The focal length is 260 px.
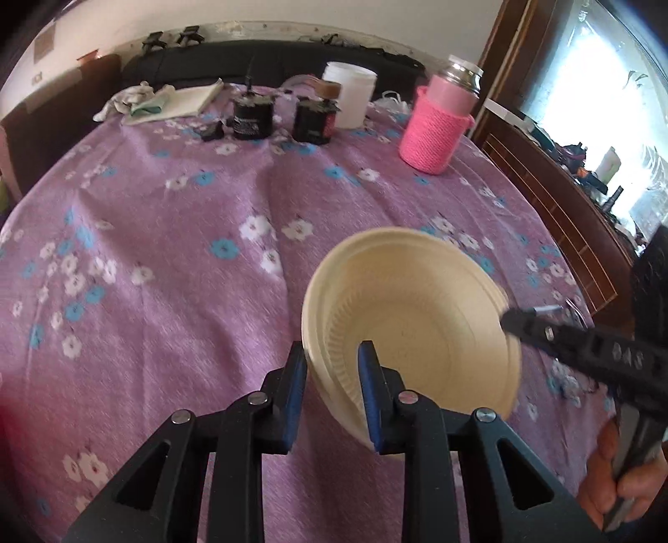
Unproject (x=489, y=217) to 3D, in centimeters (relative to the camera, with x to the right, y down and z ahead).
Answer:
(22.8, -9.3, 31.5)

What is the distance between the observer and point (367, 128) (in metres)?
0.40

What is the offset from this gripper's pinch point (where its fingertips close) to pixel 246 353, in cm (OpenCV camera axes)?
(-5.2, 0.9, 1.4)

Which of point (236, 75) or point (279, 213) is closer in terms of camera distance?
point (279, 213)

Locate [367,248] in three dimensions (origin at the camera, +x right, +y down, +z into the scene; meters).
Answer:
(0.021, -0.019, 0.150)

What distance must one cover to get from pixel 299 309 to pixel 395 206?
0.16 metres

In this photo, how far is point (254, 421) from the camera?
66 millimetres

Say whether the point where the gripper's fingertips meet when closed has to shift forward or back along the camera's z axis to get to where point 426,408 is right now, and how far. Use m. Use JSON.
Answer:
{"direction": "back", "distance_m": 0.060}

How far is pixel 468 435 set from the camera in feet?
0.20

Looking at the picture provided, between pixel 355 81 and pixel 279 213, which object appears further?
pixel 355 81

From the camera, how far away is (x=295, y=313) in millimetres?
171

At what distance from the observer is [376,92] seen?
1108mm

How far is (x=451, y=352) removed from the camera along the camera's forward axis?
15.8 centimetres

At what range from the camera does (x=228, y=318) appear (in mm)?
156

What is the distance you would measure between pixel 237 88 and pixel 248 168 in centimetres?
37.5

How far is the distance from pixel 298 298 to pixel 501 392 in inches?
6.03

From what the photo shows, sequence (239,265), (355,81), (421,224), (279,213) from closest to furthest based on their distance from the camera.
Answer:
(239,265) → (279,213) → (421,224) → (355,81)

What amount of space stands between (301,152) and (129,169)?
0.23 meters

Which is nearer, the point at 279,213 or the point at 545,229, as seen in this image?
the point at 279,213

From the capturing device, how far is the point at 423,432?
0.198 ft

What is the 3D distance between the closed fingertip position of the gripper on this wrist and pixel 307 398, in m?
0.04

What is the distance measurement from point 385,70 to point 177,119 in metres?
1.25

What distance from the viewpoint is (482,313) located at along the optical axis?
0.515 feet

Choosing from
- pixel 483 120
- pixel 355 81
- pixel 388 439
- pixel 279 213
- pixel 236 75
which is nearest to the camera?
pixel 388 439

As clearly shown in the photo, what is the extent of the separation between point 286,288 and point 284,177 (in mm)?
138

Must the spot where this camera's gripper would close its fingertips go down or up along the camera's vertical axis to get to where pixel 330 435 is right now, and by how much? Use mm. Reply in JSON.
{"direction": "down", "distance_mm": 56}

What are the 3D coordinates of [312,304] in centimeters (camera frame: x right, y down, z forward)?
(-1.0, 1.1, 11.8)
